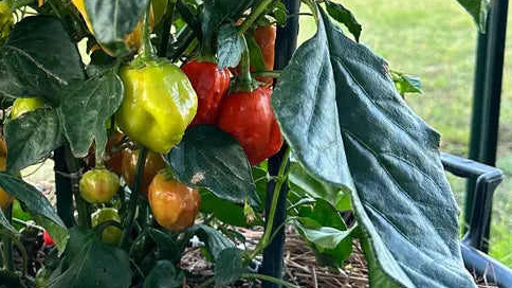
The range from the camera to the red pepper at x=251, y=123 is 689 mm.
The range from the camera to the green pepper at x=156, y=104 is 600 mm.
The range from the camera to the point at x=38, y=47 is 685 mm.
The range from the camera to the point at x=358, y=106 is 624 mm.
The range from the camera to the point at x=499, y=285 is 868 mm.
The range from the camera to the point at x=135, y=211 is 760 mm.
